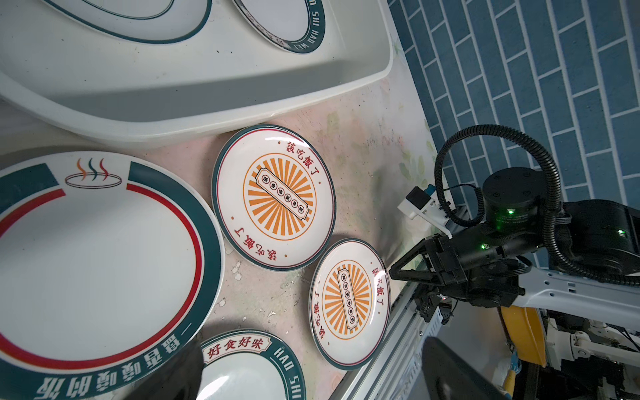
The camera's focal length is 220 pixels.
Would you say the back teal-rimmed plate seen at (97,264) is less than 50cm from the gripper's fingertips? yep
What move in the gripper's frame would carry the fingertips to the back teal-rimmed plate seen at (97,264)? 18.1cm left, 3.1cm down and 9.6cm forward
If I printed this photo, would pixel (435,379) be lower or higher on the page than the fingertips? lower
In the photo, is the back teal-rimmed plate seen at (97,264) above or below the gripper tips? above
